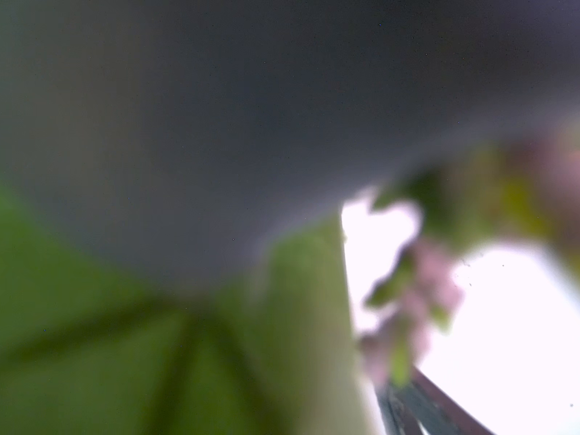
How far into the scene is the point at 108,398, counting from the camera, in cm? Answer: 6.4
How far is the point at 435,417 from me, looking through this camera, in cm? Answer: 7.3
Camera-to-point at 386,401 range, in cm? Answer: 10.1
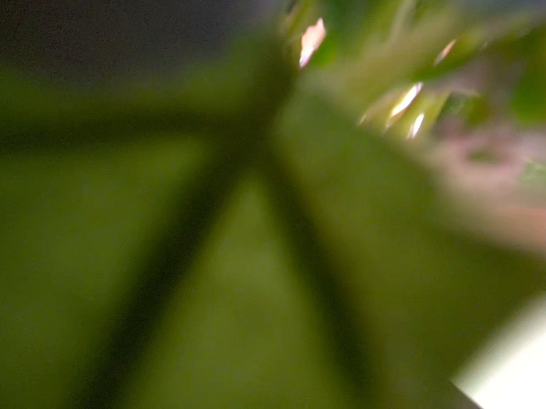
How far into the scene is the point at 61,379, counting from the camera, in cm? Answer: 6.8
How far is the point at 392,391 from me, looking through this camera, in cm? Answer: 8.5
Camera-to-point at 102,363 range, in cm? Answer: 6.4
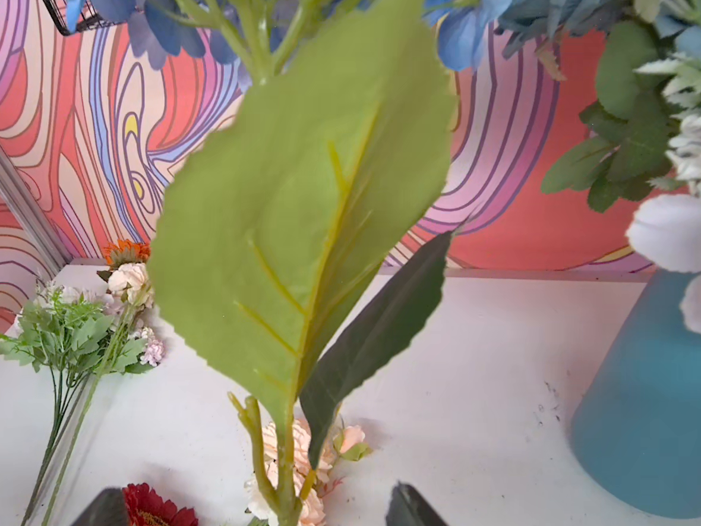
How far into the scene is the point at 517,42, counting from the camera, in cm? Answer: 25.0
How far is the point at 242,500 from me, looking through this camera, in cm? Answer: 37.8
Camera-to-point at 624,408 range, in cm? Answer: 33.7
